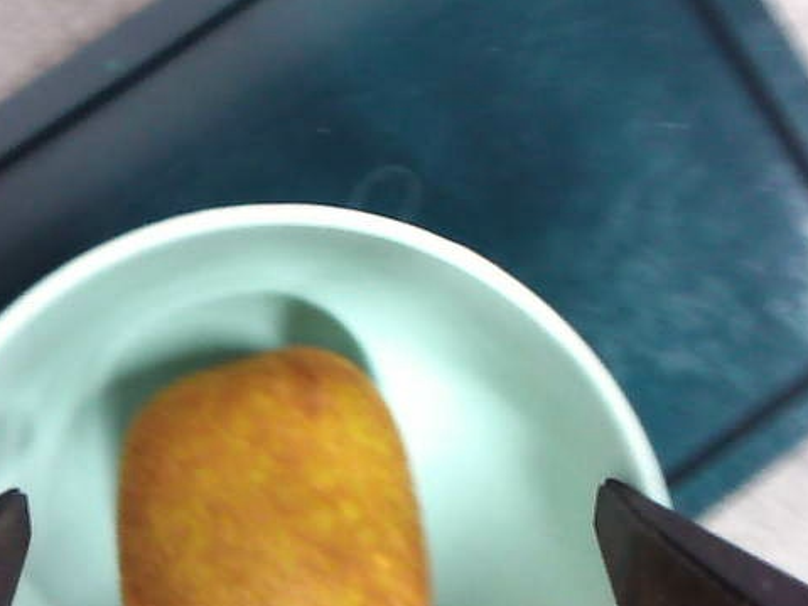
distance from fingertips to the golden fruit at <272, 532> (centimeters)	1
